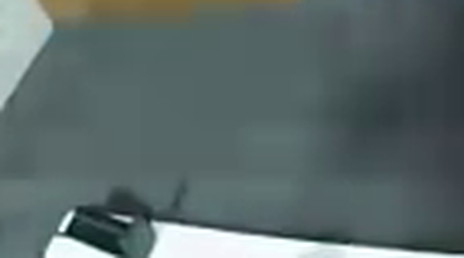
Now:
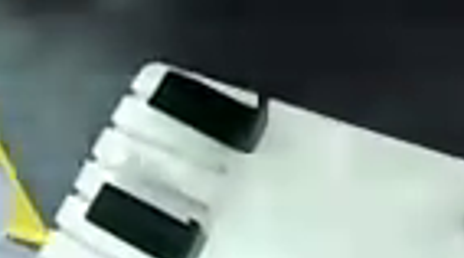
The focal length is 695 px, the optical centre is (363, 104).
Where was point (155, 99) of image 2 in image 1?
[71, 235]
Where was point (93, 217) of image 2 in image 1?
out of view
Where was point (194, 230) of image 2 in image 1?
out of view
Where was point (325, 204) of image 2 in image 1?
out of view
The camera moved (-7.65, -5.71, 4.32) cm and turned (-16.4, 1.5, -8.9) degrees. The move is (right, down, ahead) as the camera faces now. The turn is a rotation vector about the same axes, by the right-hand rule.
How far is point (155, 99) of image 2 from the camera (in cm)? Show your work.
Match in image 1: (71, 235)
Lens distortion: too large to triangulate
Depth ≈ 30.9 cm
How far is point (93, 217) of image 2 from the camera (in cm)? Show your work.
Match in image 1: out of view, so can't triangulate
Depth ≈ 28.9 cm
